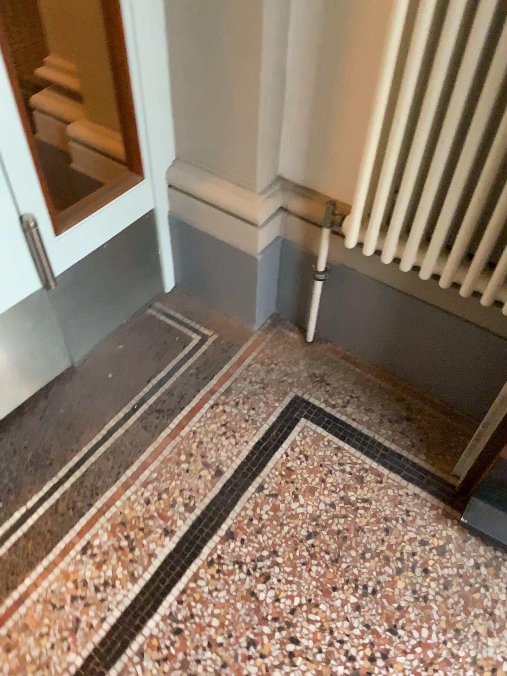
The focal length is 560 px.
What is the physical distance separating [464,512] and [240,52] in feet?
3.71

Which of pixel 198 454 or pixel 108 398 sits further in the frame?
pixel 108 398

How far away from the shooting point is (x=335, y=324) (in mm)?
1611

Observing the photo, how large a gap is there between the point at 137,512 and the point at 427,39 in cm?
113

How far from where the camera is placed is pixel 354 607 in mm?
1179

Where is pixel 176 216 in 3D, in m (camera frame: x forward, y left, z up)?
(1.58, 0.21, 0.32)

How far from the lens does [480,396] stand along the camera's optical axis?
4.74ft

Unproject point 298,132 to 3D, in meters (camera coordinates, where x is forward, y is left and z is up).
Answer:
(1.35, -0.11, 0.48)

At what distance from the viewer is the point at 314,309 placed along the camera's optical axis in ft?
5.25

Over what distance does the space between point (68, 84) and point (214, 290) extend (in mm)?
748

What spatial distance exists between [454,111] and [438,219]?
228 mm

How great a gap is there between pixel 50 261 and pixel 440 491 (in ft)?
3.51

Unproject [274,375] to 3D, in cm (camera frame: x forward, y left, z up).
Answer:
(157, -6, -12)

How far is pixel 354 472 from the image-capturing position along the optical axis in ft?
4.54

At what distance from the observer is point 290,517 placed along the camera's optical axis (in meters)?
1.30

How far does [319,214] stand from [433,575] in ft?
2.87

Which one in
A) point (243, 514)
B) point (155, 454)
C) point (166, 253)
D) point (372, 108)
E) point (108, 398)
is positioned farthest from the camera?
point (166, 253)

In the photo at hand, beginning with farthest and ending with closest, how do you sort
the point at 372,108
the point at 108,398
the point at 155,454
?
the point at 108,398 > the point at 155,454 > the point at 372,108

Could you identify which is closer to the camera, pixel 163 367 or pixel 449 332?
pixel 449 332

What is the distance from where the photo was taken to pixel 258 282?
1550 mm

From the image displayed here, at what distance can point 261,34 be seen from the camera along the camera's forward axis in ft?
3.71

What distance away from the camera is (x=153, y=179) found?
1.46 meters

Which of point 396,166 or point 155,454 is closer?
point 396,166
